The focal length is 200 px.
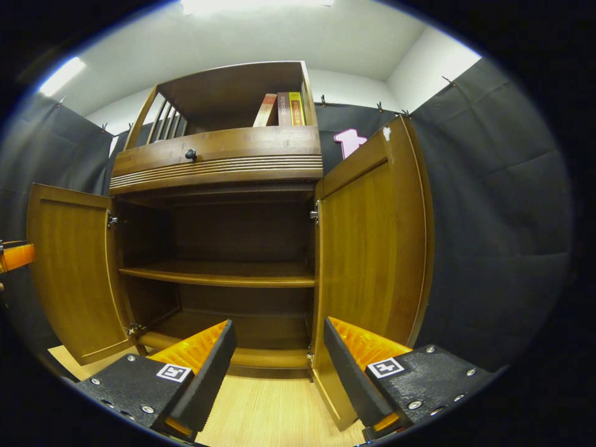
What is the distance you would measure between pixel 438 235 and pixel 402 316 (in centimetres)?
90.9

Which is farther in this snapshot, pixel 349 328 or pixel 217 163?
pixel 217 163

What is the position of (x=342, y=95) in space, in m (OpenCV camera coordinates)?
(0.342, -0.993, 1.085)

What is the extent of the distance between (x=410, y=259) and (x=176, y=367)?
17.6 centimetres

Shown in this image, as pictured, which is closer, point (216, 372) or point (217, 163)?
point (216, 372)

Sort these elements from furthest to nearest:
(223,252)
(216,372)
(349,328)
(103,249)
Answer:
(223,252), (103,249), (349,328), (216,372)

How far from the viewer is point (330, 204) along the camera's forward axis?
13.48 inches

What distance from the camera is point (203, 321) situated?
62.2 centimetres

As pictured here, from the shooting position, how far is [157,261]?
0.56 metres

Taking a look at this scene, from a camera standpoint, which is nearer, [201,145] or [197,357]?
[197,357]

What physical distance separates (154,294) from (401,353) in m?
0.77

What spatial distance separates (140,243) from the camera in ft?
1.61

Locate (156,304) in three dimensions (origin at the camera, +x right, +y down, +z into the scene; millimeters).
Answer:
(-514, 344, 538)

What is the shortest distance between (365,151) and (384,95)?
1.56 metres

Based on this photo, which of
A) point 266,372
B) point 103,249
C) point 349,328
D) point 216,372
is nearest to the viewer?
point 216,372

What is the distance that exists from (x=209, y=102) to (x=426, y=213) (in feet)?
3.18

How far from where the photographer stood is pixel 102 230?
33.3cm

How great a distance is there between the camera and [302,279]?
414 millimetres

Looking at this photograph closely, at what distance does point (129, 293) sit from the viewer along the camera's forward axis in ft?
1.33

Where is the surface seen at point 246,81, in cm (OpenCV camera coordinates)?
(-17.7, -64.9, 58.2)

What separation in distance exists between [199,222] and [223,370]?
2.396ft

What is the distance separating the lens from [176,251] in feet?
2.30

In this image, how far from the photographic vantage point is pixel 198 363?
73 mm
